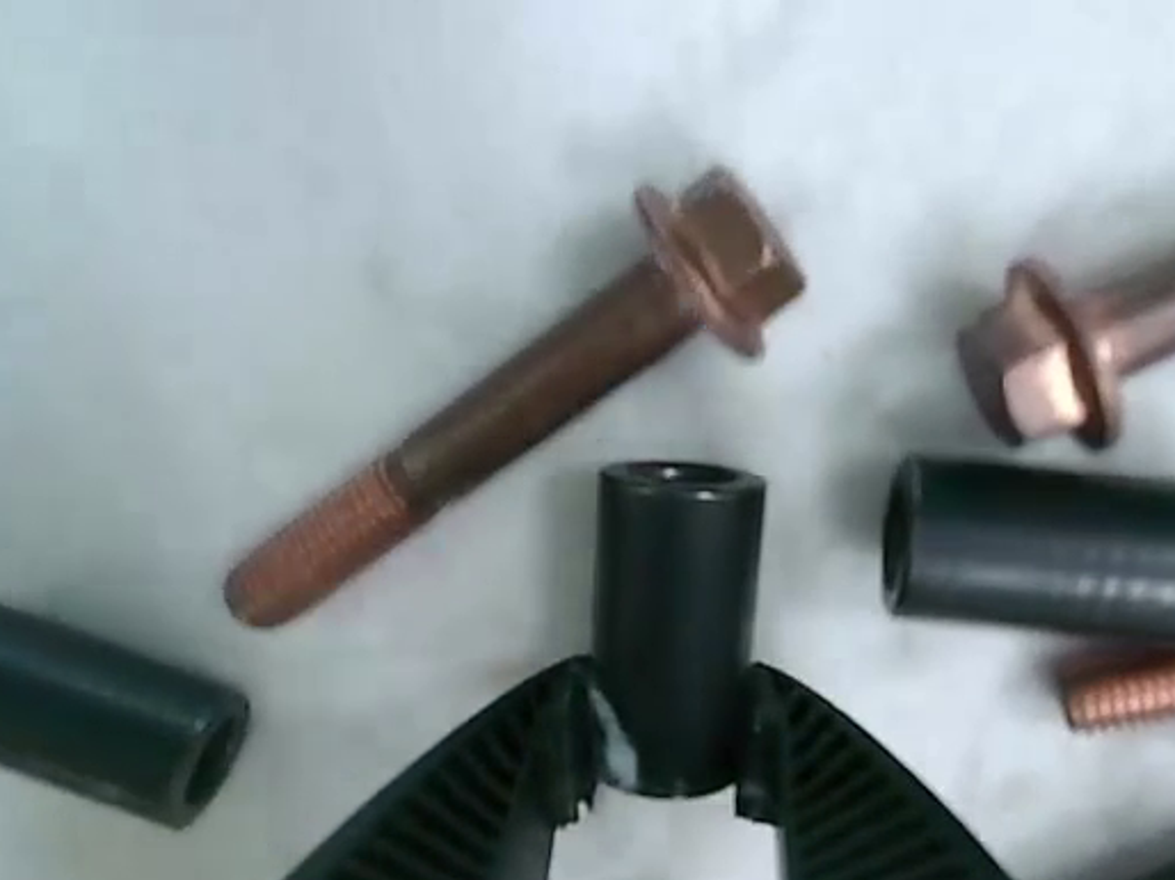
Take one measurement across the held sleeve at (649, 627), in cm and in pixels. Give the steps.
True size ≈ 1.6 cm
Endpoints: (593, 625), (750, 633)
Size in the image = √((750 − 593)² + (633 − 625)²) = 157 px
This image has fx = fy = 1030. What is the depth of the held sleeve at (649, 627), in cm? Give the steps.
Distance from the camera = focal length × true size ÷ size in the image = 1030 × 1.6 ÷ 157 = 10.5 cm
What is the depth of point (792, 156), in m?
0.099
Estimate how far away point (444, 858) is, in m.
0.093
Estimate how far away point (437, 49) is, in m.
0.099
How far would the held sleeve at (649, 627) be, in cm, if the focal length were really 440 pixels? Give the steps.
Distance from the camera = focal length × true size ÷ size in the image = 440 × 1.6 ÷ 157 = 4.5 cm
